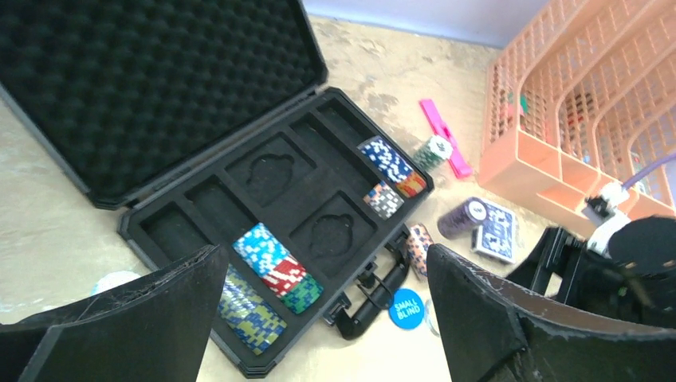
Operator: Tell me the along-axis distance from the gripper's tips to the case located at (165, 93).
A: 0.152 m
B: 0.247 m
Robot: B: 0.247 m
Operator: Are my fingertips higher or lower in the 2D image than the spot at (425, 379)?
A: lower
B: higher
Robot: B: higher
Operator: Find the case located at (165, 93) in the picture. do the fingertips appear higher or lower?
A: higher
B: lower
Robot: B: lower
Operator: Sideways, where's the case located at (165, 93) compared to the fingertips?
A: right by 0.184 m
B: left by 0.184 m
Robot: B: left by 0.184 m
